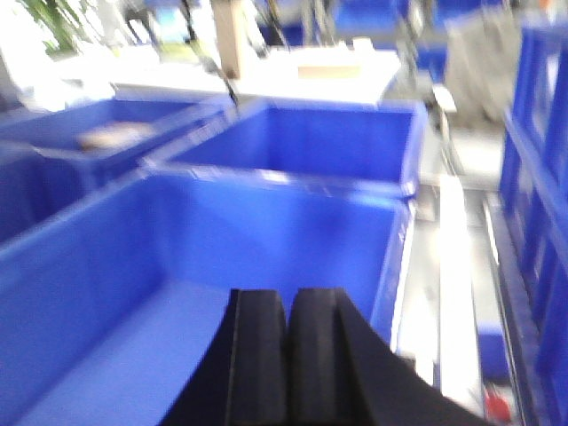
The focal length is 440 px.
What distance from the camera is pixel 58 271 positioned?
0.390m

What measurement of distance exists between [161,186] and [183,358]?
208mm

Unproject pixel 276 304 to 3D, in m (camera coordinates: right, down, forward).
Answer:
(-0.002, 0.026, 0.107)

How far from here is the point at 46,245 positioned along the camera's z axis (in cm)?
37.8

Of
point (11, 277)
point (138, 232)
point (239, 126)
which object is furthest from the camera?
point (239, 126)

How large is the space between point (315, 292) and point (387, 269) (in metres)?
0.254

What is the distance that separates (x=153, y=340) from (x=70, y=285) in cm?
14.5

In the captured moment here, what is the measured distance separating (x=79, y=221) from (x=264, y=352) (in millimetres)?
406

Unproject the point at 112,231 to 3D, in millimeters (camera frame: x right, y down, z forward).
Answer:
(-192, 34, 495)

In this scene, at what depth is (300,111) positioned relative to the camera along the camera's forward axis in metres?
0.926

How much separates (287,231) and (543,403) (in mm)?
305

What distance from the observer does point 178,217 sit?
577 mm

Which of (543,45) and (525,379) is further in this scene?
(543,45)

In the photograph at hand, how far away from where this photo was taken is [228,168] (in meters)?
0.792

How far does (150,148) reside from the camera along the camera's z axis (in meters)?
0.510

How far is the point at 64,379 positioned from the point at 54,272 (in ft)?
0.418

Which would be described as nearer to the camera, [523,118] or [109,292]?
[109,292]

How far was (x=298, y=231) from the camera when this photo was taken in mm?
513

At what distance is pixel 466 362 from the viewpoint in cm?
48.1

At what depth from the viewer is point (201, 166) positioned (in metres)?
0.638

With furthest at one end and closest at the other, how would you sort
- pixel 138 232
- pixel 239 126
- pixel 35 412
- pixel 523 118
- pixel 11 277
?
pixel 239 126
pixel 523 118
pixel 138 232
pixel 35 412
pixel 11 277

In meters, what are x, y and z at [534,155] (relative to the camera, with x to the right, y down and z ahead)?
(0.313, -0.056, 0.546)
